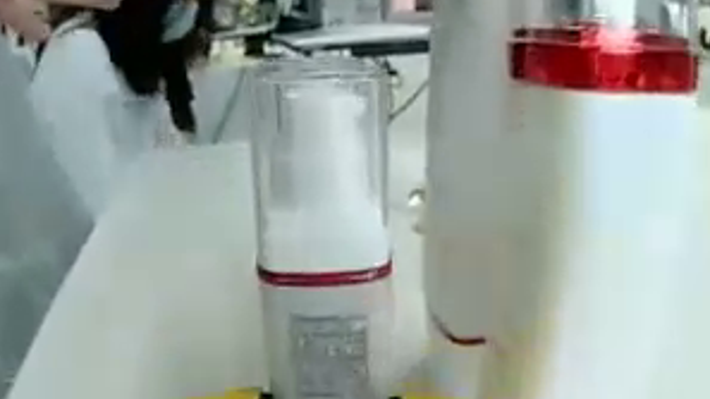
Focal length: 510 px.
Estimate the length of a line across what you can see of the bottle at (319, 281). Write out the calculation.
Physical span ≈ 2.6 cm
Opposite edges: (258, 283), (389, 279)
Span in the image = √((389 - 258)² + (283 - 279)²) = 131 px
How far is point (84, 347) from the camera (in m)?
0.202
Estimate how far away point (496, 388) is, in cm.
11.3
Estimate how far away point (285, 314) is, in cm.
9.6
